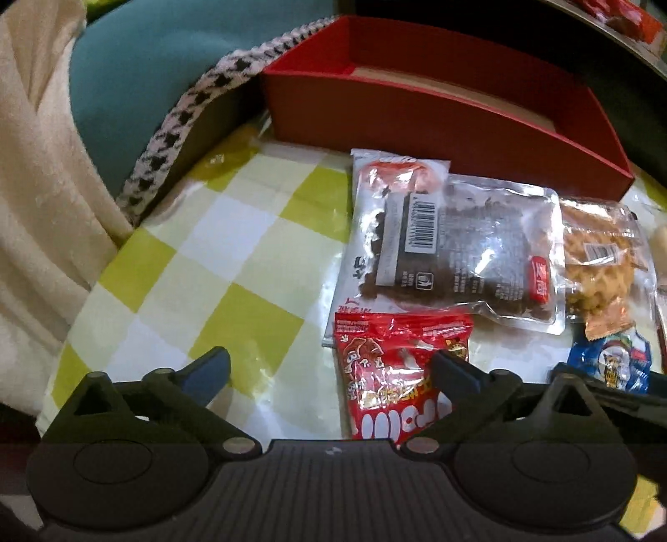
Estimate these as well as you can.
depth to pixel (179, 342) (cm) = 18.0
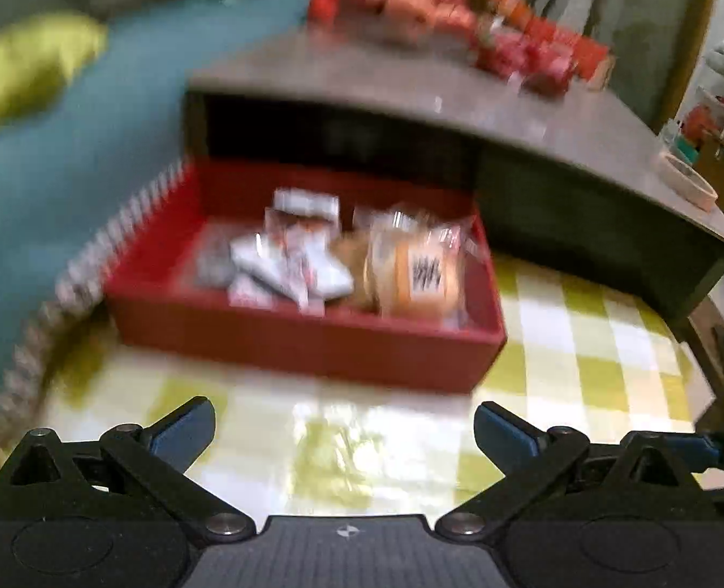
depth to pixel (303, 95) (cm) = 32.7
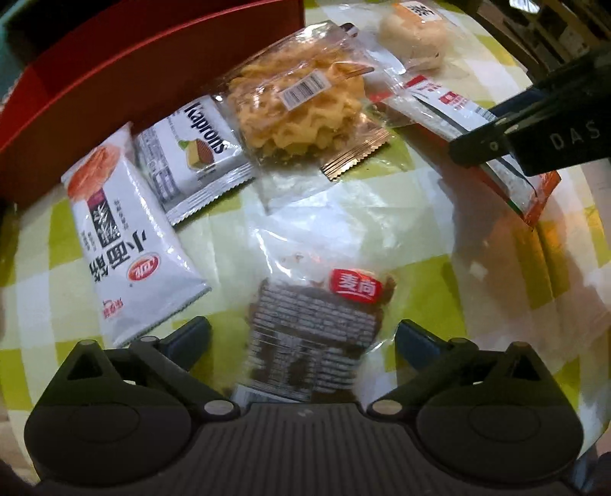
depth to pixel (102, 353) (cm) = 7.3
